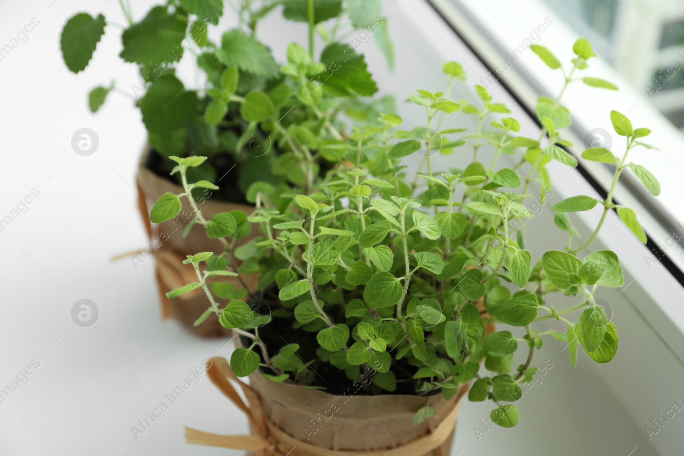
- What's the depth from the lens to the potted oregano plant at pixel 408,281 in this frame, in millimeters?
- 298 mm
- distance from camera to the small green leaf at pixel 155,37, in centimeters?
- 39.6 cm
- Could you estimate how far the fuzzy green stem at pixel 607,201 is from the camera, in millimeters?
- 310 mm
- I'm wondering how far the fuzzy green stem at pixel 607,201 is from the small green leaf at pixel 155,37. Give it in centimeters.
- 23.0 cm
